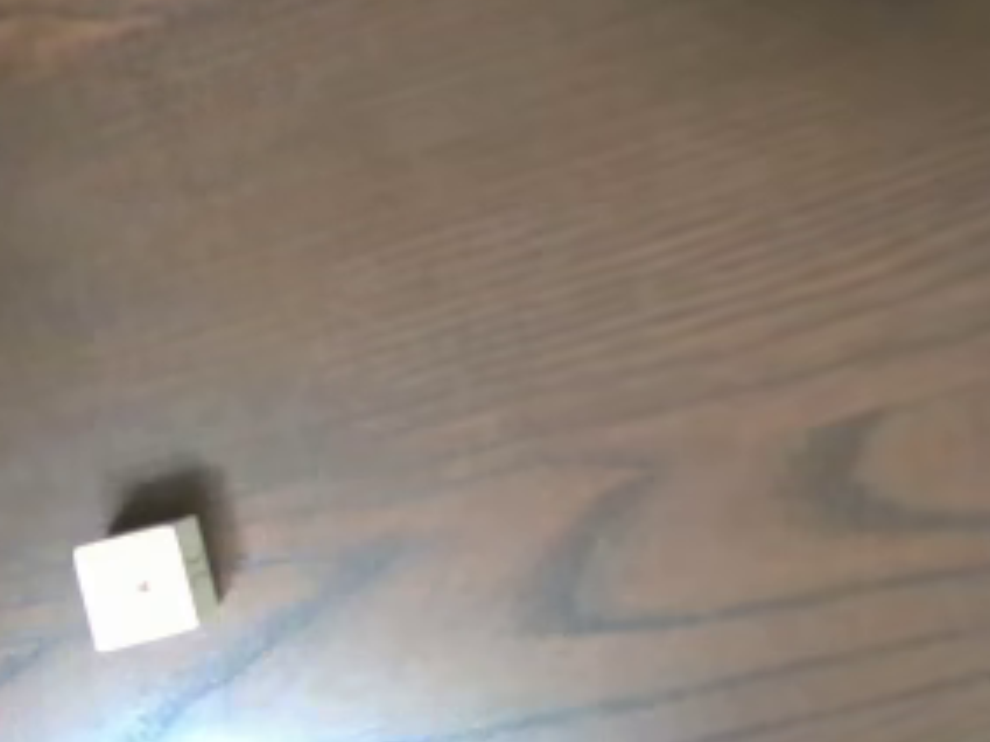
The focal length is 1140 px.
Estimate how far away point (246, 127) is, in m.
0.359
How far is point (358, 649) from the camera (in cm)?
35.8
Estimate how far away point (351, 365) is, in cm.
35.9
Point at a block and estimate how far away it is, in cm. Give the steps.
Location: (141, 572)
Edges: (86, 600), (212, 569)
Apparent size = sqrt((212 - 86)^2 + (600 - 569)^2) = 130 px
True size: about 3.6 cm
Depth = focal length * true size / apparent size = 1140 * 3.6 / 130 = 31.6 cm
